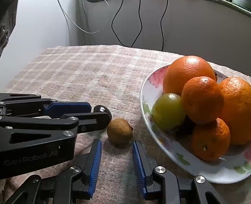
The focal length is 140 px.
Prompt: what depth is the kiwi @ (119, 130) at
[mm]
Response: 128mm

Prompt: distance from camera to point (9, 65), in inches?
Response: 10.2in

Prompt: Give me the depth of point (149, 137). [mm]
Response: 141mm

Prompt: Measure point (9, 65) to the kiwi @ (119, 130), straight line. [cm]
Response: 36.1cm

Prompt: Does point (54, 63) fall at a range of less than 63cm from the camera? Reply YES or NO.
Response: YES

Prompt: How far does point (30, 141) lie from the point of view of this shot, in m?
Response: 0.057m

